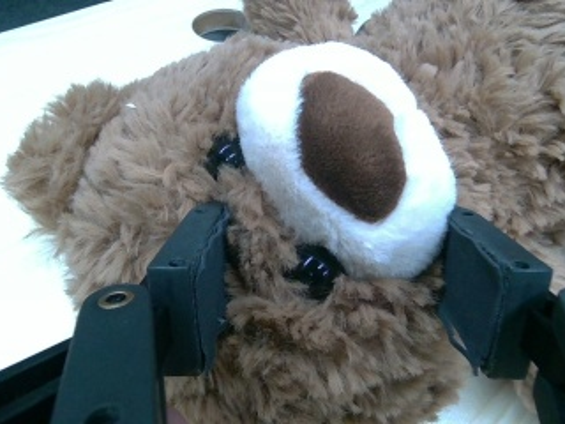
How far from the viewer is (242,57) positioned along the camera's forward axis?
12.6 centimetres

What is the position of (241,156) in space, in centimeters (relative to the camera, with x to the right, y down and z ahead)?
(-1.1, -1.5, 10.4)

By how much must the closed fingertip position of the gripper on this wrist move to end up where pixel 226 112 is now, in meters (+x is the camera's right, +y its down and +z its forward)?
(-0.030, -0.037, 0.001)

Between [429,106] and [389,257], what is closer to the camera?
[389,257]

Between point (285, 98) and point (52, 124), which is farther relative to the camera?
point (52, 124)

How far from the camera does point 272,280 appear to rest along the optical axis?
0.310 ft

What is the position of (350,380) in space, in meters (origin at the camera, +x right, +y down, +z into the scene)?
(0.016, 0.040, 0.091)

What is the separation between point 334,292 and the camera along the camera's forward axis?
93 millimetres

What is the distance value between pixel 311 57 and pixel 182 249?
6.1cm

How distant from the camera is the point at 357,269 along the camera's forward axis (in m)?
0.09

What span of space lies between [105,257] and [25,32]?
27.8 centimetres

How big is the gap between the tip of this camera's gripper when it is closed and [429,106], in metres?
0.06

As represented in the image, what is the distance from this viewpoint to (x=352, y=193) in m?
0.09

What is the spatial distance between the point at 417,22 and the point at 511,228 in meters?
0.09

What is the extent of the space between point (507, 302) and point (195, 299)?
0.06m

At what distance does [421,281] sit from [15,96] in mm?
269

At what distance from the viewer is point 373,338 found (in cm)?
9.3

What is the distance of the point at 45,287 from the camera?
0.17 m

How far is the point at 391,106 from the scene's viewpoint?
9.7 centimetres

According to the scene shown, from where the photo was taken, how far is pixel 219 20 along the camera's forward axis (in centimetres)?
31.5

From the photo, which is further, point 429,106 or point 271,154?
point 429,106

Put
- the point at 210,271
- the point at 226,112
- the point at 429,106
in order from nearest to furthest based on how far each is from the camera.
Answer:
the point at 210,271, the point at 226,112, the point at 429,106

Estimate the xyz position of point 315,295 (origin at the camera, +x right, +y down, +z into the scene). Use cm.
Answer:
(0.8, 2.1, 9.4)

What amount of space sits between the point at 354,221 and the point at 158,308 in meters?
0.05

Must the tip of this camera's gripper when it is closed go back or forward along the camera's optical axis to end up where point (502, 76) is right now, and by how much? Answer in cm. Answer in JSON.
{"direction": "forward", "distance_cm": 2.1}

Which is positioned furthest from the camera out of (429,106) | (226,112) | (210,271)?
(429,106)

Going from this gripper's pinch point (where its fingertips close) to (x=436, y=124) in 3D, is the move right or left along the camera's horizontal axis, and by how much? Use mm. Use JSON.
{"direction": "right", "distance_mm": 40}
